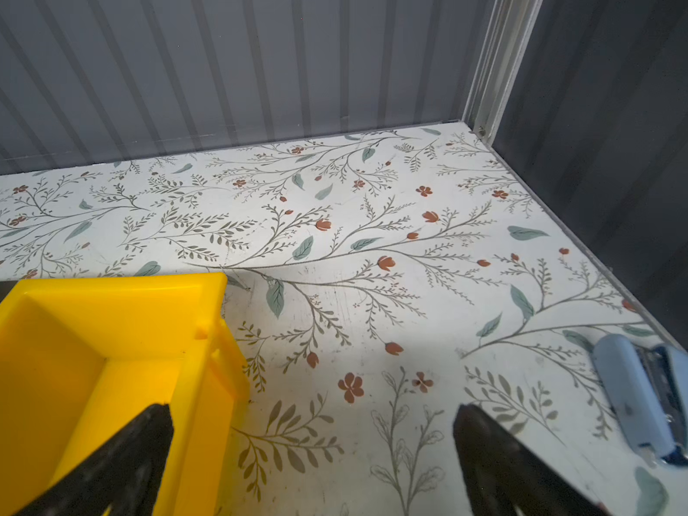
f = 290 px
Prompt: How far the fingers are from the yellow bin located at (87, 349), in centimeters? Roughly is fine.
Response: 18

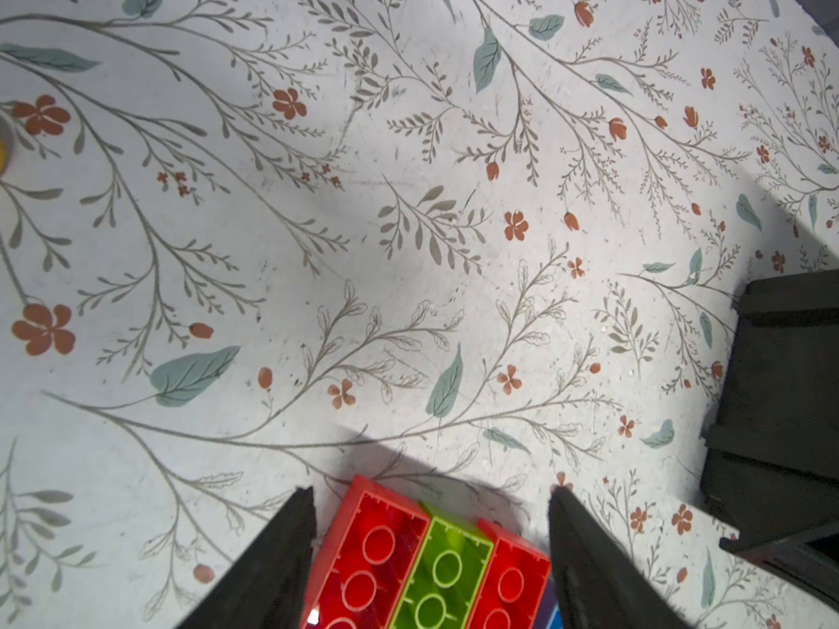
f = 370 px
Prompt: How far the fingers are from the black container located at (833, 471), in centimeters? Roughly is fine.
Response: 21

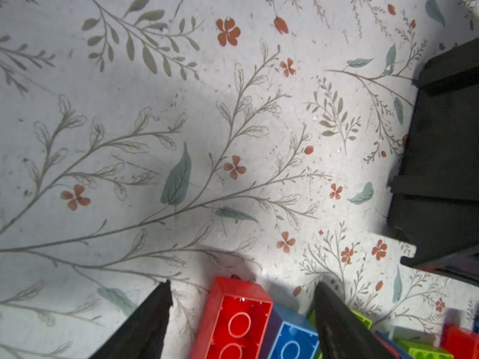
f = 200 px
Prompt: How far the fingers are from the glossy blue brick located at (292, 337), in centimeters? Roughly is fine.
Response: 6

